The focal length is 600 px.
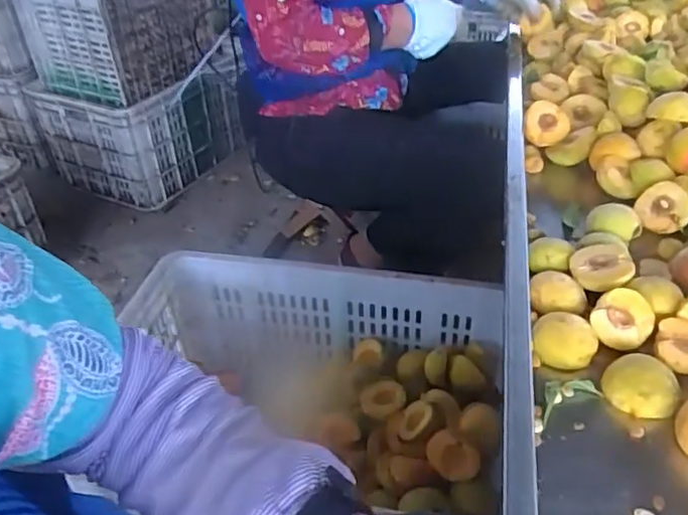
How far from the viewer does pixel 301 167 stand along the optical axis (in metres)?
1.11

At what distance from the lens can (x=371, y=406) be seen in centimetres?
81.1

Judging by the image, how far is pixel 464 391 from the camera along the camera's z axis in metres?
0.82

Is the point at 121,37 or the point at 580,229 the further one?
the point at 121,37

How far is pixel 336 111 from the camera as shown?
1047 millimetres

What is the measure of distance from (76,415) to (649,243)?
2.125 ft

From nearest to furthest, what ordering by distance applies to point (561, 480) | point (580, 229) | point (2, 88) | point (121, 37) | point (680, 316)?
point (561, 480)
point (680, 316)
point (580, 229)
point (121, 37)
point (2, 88)

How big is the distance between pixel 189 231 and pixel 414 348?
767 millimetres

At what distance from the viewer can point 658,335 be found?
1.783 ft

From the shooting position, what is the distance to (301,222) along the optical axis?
55.89 inches

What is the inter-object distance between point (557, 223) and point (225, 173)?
1.20m

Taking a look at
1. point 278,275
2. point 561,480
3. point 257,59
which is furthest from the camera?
point 257,59

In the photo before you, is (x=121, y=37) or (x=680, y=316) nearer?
(x=680, y=316)

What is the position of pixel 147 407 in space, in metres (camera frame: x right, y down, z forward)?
(-0.111, 0.085, 0.340)

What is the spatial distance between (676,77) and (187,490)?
0.89m

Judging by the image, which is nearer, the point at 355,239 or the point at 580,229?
the point at 580,229

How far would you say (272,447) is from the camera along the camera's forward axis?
312 mm

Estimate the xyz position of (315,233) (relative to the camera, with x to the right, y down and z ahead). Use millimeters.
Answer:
(-67, -56, 1427)

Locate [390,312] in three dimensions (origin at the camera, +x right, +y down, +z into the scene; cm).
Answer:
(6.9, 8.1, 88.7)

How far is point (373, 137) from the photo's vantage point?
1.01m

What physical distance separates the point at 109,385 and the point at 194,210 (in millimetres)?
1308

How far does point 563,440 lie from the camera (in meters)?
0.49

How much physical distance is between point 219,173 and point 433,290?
106.9cm
